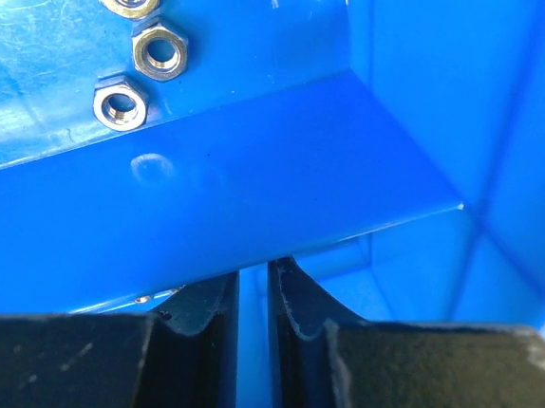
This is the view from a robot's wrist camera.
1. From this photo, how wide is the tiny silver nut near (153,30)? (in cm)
I'd estimate 1.3 centimetres.
